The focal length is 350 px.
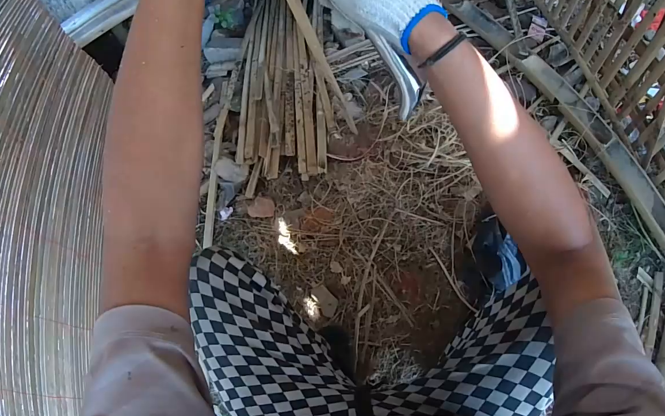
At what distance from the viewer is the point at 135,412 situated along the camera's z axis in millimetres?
170

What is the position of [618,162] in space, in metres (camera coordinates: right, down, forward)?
(0.776, -0.105, 0.719)

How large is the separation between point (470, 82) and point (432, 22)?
0.06 m

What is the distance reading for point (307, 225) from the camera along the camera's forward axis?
89.1 centimetres

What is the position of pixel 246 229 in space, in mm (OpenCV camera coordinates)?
(-226, 59, 916)

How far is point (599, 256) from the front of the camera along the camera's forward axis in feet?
0.80

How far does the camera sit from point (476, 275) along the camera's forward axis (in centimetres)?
74.0

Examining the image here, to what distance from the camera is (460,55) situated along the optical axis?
0.792 ft

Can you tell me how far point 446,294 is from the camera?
0.76 metres

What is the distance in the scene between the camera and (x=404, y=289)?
0.79 metres

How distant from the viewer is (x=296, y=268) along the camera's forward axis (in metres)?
0.85

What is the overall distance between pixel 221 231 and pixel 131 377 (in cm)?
76.7

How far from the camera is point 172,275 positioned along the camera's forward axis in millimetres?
242

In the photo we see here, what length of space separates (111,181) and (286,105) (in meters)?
0.84

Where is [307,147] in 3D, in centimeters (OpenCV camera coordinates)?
(-6.7, -16.2, 93.8)
